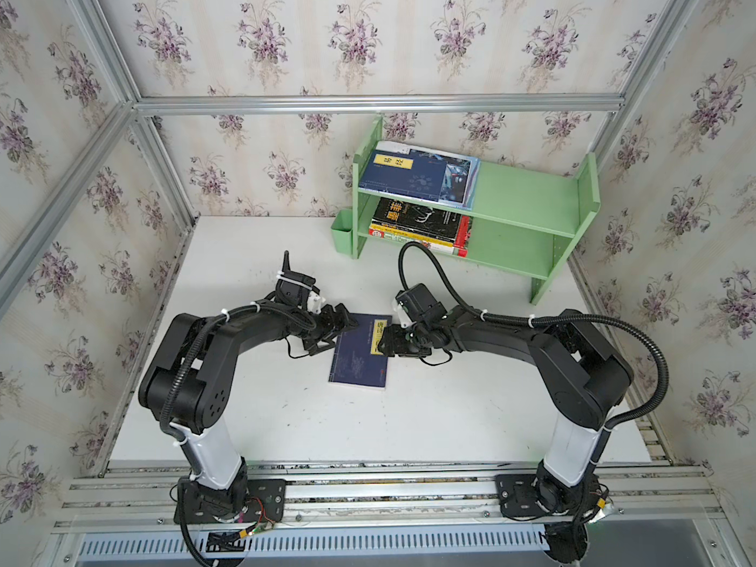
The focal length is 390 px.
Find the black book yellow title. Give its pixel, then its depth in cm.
(404, 215), 99.7 cm
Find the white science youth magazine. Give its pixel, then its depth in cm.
(459, 179), 93.8 cm
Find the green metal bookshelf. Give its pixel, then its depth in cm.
(515, 219), 85.2 cm
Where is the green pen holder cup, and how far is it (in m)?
(341, 232), 1.077 m
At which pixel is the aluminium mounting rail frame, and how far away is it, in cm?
(677, 497), 76.0 cm
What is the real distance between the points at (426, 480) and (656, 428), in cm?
54.9
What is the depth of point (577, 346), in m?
0.55
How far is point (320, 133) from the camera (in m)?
1.10
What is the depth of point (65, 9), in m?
0.77
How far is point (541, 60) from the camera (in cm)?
94.7
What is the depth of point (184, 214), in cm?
121.4
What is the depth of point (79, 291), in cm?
80.5
